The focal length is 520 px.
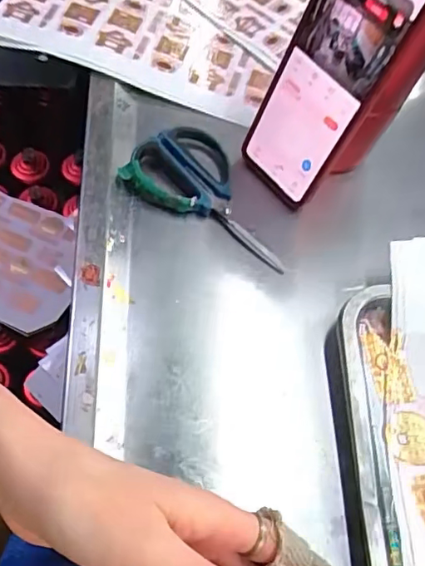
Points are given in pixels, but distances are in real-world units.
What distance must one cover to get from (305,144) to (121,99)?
0.586 feet

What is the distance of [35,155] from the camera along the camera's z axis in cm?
106.9

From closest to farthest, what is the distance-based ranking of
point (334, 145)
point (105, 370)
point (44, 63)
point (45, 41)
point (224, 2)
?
point (105, 370), point (334, 145), point (45, 41), point (224, 2), point (44, 63)

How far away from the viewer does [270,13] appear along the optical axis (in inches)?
26.65

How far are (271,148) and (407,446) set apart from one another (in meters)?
0.279

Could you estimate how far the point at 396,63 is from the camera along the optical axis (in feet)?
1.448

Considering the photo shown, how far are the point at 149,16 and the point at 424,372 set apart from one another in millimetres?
453

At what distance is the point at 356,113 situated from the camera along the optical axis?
45.5 cm

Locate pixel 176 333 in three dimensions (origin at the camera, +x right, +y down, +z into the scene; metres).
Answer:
(-0.030, 0.044, 0.413)

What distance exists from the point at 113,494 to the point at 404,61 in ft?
1.264

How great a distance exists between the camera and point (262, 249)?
1.545 feet

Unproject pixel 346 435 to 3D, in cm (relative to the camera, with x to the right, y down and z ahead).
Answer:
(9.6, 11.5, 38.1)

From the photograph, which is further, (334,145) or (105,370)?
(334,145)

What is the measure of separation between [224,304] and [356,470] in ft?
0.533

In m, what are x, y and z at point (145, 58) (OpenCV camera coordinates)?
(-0.073, -0.205, 0.584)

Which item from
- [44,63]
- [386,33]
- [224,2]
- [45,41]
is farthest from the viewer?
[44,63]

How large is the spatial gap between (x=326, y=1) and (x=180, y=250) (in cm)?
19.5

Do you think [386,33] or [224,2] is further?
[224,2]

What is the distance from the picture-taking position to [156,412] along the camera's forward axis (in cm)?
36.8

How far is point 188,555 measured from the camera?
178 millimetres

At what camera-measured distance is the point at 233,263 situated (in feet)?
1.516

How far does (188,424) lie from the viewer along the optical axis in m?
0.366
